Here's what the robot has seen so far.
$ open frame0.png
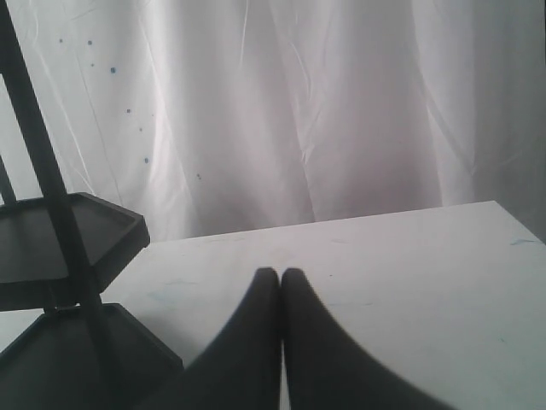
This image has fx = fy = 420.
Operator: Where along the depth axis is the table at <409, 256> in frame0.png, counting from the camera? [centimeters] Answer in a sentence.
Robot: Seen from the camera, the table at <409, 256> in frame0.png lies at a depth of 59.1 cm.
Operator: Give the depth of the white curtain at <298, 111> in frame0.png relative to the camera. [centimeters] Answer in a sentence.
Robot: The scene depth at the white curtain at <298, 111> in frame0.png is 77.1 cm.
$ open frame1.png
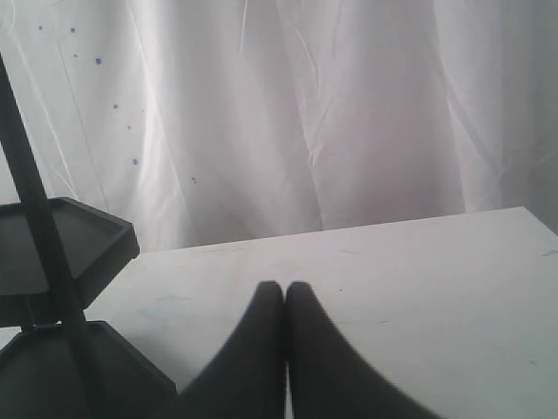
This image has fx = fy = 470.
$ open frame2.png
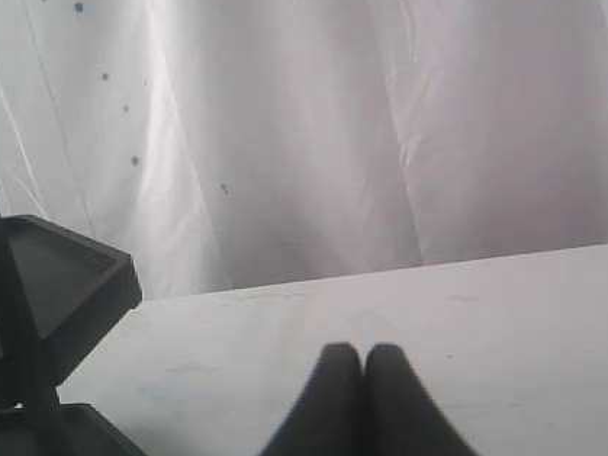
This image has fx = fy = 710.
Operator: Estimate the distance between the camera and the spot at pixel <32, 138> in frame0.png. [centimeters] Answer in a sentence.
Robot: The range from the camera to the spot at pixel <32, 138> in frame0.png is 26.3 cm.
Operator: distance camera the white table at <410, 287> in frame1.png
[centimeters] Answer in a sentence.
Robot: Seen from the camera, the white table at <410, 287> in frame1.png lies at a depth of 55.9 cm.
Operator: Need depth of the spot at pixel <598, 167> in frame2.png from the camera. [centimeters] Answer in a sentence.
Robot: From the lens, the spot at pixel <598, 167> in frame2.png is about 74.2 cm away.
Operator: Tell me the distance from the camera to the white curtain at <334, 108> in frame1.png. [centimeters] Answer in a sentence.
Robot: Looking through the camera, the white curtain at <334, 108> in frame1.png is about 75.8 cm away.
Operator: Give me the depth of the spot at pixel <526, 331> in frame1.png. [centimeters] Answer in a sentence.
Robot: The range from the camera to the spot at pixel <526, 331> in frame1.png is 45.1 cm.
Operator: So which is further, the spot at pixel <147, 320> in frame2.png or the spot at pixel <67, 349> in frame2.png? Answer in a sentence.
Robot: Between the spot at pixel <67, 349> in frame2.png and the spot at pixel <147, 320> in frame2.png, the one that lies farther from the camera is the spot at pixel <147, 320> in frame2.png.
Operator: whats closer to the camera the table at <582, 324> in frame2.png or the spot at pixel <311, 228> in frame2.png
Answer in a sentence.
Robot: Weighing the table at <582, 324> in frame2.png against the spot at pixel <311, 228> in frame2.png for camera distance, the nearer is the table at <582, 324> in frame2.png.
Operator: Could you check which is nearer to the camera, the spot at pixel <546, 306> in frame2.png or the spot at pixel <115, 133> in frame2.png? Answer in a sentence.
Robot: Between the spot at pixel <546, 306> in frame2.png and the spot at pixel <115, 133> in frame2.png, the one more in the foreground is the spot at pixel <546, 306> in frame2.png.
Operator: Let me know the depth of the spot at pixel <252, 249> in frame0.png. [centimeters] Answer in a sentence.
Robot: The distance between the lens and the spot at pixel <252, 249> in frame0.png is 69.9 cm.
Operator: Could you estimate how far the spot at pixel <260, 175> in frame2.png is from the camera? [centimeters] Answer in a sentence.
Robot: Relative to the camera, the spot at pixel <260, 175> in frame2.png sits at a depth of 83.6 cm.
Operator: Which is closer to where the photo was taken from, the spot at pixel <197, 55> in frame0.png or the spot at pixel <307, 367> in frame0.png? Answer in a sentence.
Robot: The nearer to the camera, of the spot at pixel <197, 55> in frame0.png and the spot at pixel <307, 367> in frame0.png, is the spot at pixel <307, 367> in frame0.png.
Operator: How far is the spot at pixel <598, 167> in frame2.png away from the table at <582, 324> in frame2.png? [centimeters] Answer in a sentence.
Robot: The spot at pixel <598, 167> in frame2.png and the table at <582, 324> in frame2.png sit about 23.2 cm from each other.
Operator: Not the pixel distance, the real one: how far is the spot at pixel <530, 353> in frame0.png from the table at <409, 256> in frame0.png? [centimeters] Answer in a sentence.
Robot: distance from the spot at pixel <530, 353> in frame0.png to the table at <409, 256> in frame0.png is roughly 21.9 cm
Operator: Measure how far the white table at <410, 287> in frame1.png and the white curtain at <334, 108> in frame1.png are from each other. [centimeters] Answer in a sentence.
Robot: In the real scene, the white table at <410, 287> in frame1.png and the white curtain at <334, 108> in frame1.png are separated by 33.1 cm, point to point.
